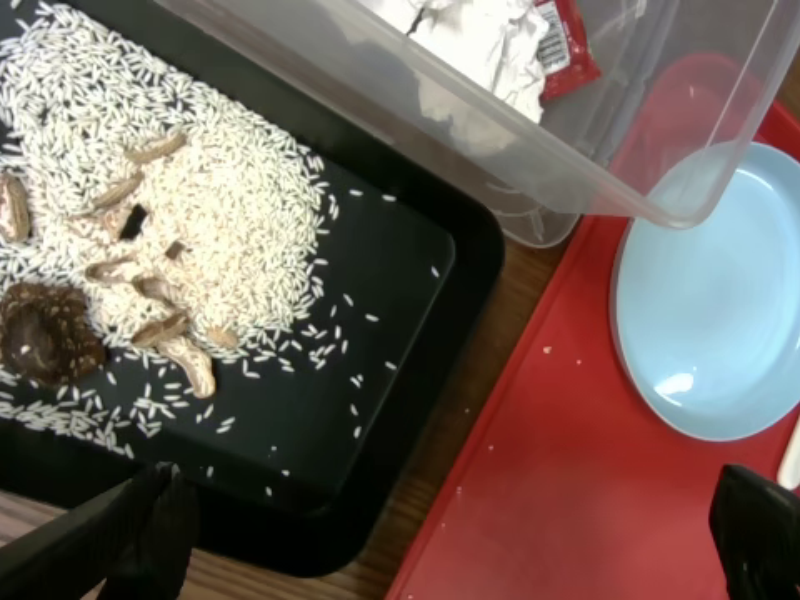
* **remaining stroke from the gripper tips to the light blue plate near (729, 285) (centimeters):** 25.1
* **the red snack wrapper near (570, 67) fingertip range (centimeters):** 25.7
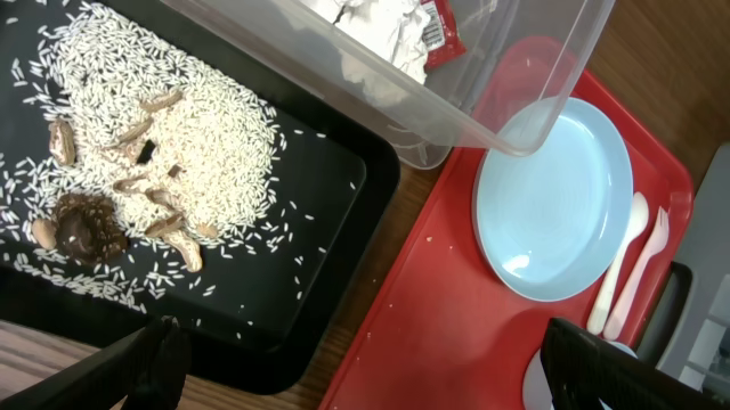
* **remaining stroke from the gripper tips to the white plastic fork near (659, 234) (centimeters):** 27.6
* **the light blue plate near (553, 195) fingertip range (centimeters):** 31.6
